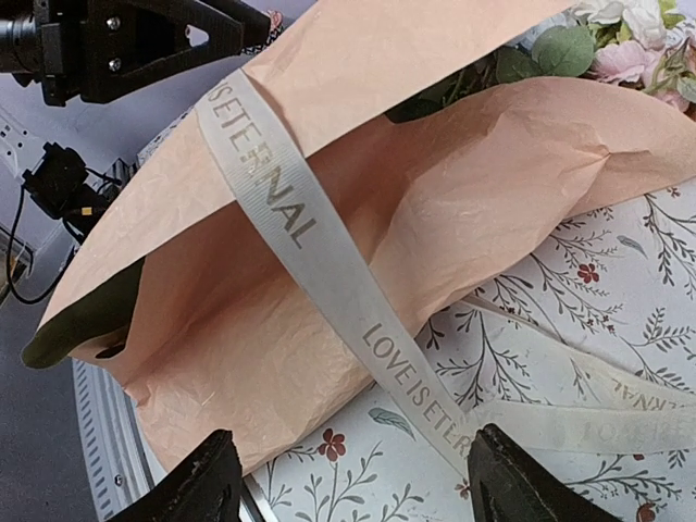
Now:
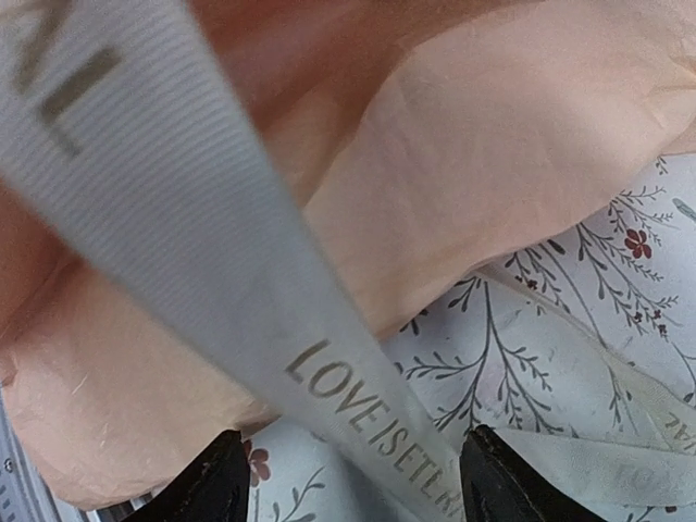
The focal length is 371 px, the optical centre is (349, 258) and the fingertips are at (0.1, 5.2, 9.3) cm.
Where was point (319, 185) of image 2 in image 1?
[372, 259]
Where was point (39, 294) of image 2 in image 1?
[173, 341]
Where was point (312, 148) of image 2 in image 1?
[366, 240]
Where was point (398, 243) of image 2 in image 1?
[414, 285]
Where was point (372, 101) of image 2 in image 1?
[395, 213]
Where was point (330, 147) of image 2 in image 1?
[375, 239]
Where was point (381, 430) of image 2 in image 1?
[412, 385]
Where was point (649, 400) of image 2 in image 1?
[605, 377]
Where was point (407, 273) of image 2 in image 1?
[420, 300]
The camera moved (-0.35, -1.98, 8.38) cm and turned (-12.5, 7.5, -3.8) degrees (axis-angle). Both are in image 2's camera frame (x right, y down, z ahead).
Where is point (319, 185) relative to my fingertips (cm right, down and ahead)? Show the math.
Match in image 1: (372, 259)
Lens distortion: small
Without the rotation = (372, 259) rotated by (12.5, -7.5, 3.8) degrees = (326, 177)
Parallax in y = 177 - 185 = -8 px, too small to triangulate
Depth by eye ≈ 8.8 cm
Right of the camera = (x - centre x) · depth / focal length = (319 - 349) · 8.8 / 371 = -0.7 cm
Down from the camera = (y - centre y) · depth / focal length = (185 - 258) · 8.8 / 371 = -1.7 cm
Offset = (right, down, depth) - fingertips = (-0.7, -1.7, 8.8) - (0.1, 5.2, 9.3) = (-0.8, -6.9, -0.5) cm
Between the fingers? no
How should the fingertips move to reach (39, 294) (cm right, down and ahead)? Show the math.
Match in image 1: (173, 341)
Lens distortion: too large to triangulate
Depth by eye ≈ 13.0 cm
Right of the camera ≈ -14.5 cm
Down from the camera ≈ 1.7 cm
Offset = (right, down, depth) - fingertips = (-14.5, 1.7, 13.0) - (0.1, 5.2, 9.3) = (-14.6, -3.5, 3.7) cm
Between the fingers? no
